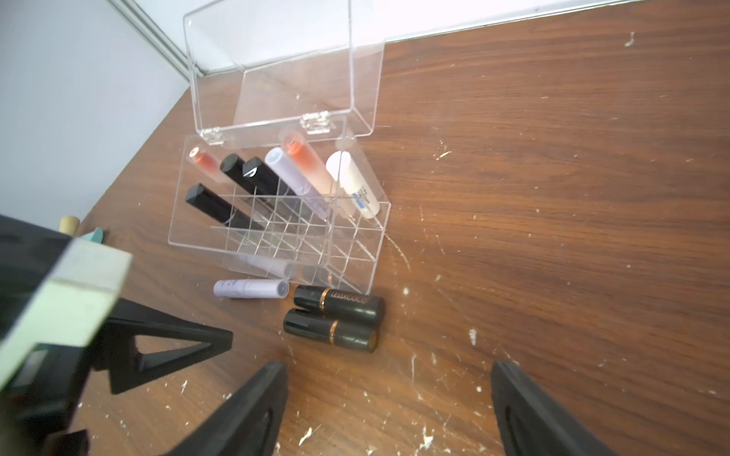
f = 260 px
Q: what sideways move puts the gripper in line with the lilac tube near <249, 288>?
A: About 12.7 cm to the left, I think.
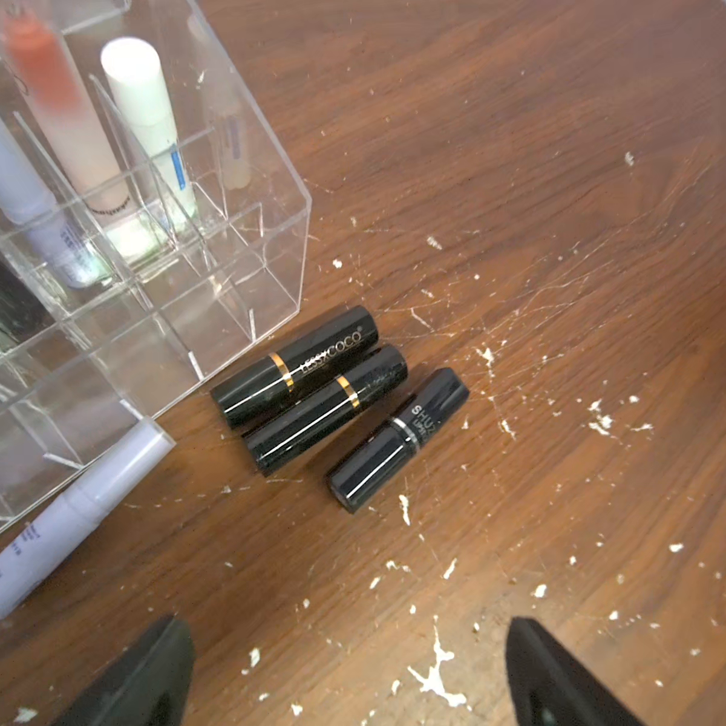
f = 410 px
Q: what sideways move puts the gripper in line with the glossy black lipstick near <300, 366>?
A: About 1.9 cm to the left, I think.
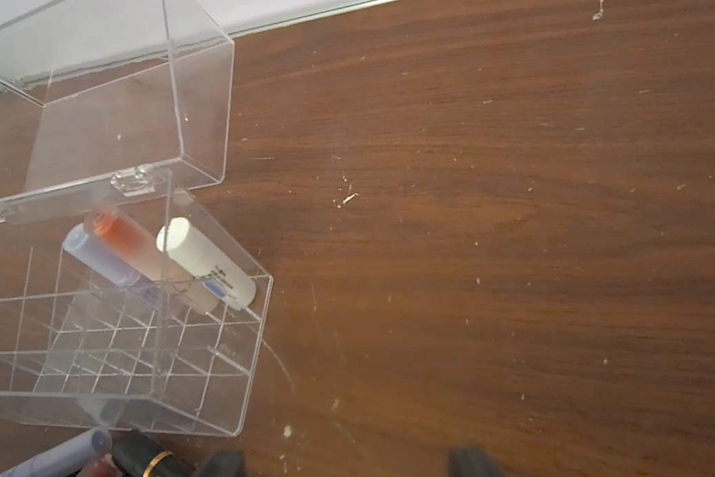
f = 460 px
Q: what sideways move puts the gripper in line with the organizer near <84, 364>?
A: About 16.9 cm to the left, I think.
